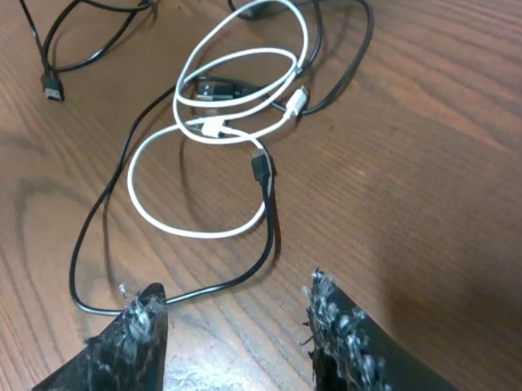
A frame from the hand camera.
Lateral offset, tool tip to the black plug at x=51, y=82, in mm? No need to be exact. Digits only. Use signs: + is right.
-173

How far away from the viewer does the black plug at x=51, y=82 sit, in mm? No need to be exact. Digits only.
356

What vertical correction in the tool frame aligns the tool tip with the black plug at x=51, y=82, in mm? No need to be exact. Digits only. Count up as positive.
17

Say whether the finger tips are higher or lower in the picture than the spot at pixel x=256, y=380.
higher

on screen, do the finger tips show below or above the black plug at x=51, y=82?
below

